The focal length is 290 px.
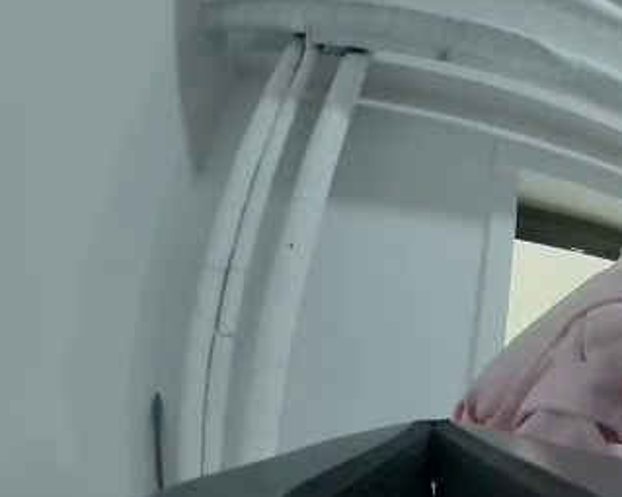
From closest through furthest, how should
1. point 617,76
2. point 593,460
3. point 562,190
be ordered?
point 593,460 → point 617,76 → point 562,190

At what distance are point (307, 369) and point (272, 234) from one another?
41.9 centimetres

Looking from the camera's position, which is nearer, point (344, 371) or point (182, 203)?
point (344, 371)

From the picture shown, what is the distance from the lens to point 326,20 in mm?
799

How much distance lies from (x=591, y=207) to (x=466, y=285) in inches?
30.93

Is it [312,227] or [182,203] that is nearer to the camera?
[312,227]

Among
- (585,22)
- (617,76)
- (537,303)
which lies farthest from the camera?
(537,303)

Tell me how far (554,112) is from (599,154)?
0.313 m

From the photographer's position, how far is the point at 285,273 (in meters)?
0.738

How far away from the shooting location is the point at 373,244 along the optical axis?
944mm

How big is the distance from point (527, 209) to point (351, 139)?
86.3 cm

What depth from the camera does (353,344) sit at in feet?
2.903

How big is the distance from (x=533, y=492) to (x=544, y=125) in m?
1.351

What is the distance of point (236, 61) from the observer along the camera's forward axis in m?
1.165

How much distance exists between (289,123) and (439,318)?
739mm

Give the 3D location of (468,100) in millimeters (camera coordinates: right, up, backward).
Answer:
(562, 602, -976)

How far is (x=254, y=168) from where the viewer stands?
0.835 meters

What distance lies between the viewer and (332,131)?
82.1 cm

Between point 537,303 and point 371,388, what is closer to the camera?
point 371,388

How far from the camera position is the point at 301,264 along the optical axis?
751mm

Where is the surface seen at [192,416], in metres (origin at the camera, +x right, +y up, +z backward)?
(-0.327, -0.406, -0.719)

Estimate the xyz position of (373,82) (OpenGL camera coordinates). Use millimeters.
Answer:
(201, 651, -1080)

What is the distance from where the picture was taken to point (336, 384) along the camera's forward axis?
86.8 centimetres
